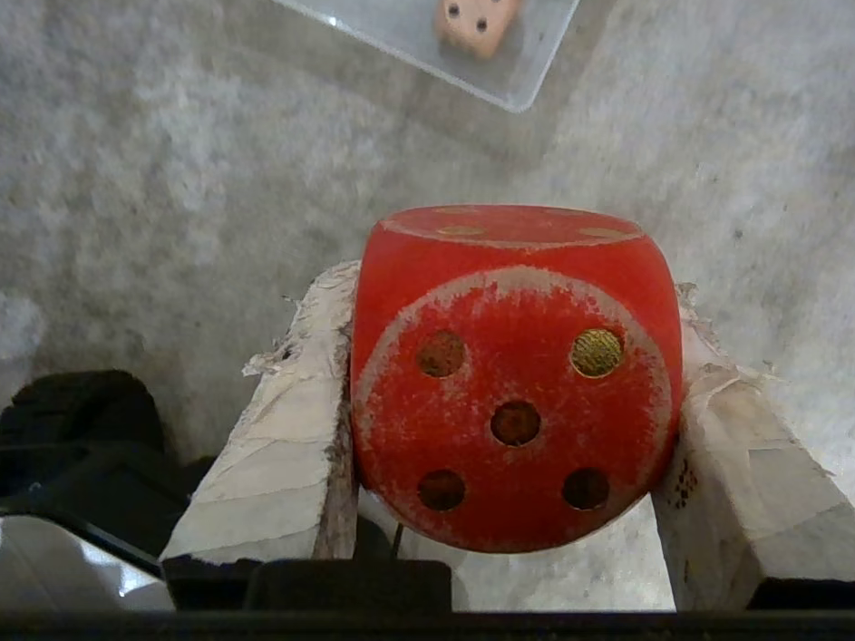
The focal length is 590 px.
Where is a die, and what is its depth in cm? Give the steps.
Location: (471, 23)
Endpoints: (434, 23), (510, 23)
Size in the image = 510 − 434 = 76 px
True size ≈ 5.1 cm
Distance from the camera = focal length × true size ÷ size in the image = 590 × 5.1 ÷ 76 = 39.6 cm
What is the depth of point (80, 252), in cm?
49.8
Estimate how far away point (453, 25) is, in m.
0.392
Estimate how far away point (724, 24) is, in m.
0.429
